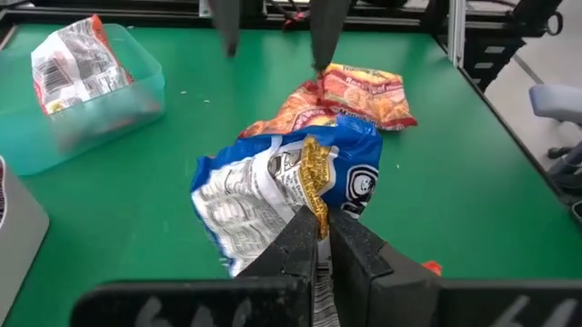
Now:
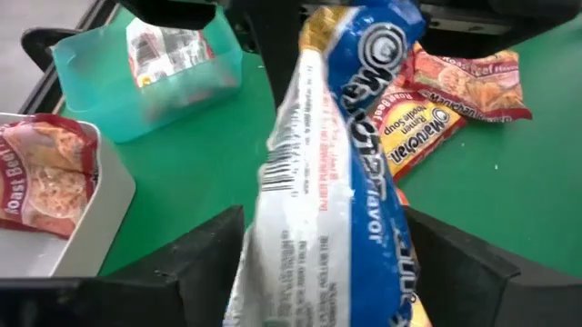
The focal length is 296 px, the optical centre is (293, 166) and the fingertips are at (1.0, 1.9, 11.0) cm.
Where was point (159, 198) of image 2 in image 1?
[77, 234]
